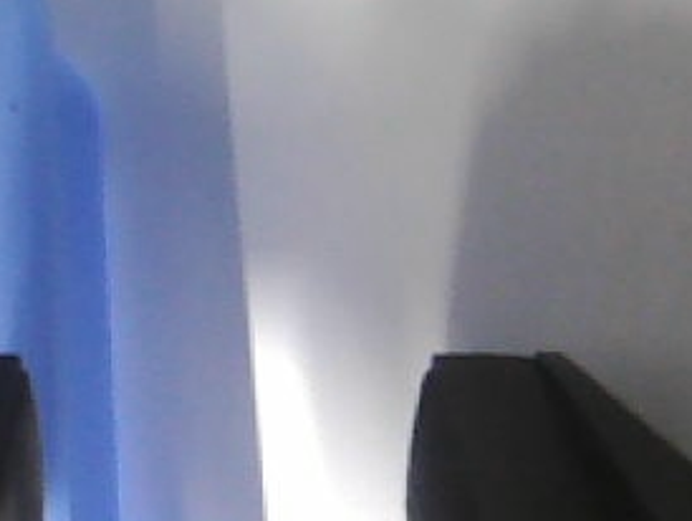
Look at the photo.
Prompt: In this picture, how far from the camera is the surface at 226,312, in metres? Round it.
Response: 0.18 m

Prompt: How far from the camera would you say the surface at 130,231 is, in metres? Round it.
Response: 0.19 m

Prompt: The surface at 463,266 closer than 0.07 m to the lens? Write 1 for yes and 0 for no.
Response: 0

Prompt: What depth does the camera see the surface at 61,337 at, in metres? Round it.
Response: 0.16 m

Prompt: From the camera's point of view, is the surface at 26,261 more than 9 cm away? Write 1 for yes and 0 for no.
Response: 1

